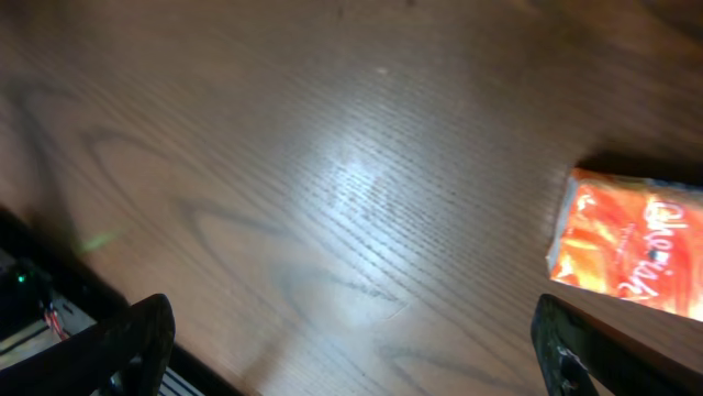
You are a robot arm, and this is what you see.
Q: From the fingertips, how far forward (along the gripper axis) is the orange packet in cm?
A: 5.7 centimeters
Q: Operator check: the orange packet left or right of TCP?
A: right
